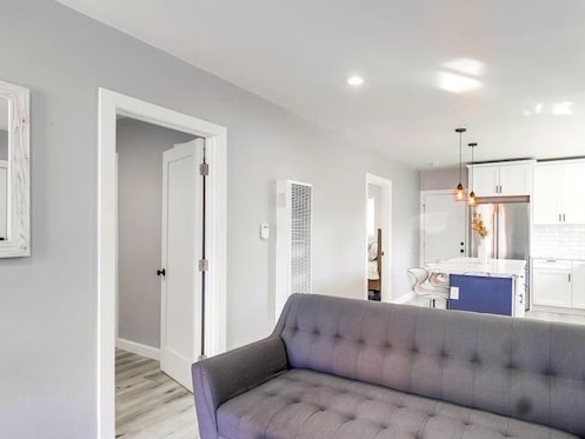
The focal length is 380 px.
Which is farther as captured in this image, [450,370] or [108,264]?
[108,264]

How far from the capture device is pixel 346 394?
1841 millimetres

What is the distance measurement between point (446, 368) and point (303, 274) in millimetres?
2157

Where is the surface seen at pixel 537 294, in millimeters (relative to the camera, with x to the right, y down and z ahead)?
(3901, 1200, 5661)

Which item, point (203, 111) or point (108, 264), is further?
point (203, 111)

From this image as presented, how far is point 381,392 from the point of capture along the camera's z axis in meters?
1.86

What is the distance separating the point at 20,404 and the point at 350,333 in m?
1.69

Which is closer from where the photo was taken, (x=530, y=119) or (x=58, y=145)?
(x=58, y=145)

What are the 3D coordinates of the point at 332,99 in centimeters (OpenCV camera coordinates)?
(38, -112, 350)

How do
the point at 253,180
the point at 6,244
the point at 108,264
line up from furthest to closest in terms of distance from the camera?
the point at 253,180 > the point at 108,264 > the point at 6,244

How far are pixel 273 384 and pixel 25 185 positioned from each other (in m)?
1.60

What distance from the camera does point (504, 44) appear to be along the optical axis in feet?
7.69

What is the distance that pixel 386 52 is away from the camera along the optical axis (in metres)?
2.54

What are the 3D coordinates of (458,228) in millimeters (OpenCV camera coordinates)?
(3143, 179, 6856)

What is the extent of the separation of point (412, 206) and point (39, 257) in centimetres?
623

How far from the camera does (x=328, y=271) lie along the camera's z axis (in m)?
4.52

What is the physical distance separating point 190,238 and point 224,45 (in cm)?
154

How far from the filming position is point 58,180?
2120mm

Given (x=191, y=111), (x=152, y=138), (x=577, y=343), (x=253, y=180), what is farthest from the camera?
(x=152, y=138)

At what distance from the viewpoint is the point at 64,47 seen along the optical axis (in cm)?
216

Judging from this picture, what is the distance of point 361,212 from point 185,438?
3.57 m

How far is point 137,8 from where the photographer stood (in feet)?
7.10

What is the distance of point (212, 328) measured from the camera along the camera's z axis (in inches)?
118
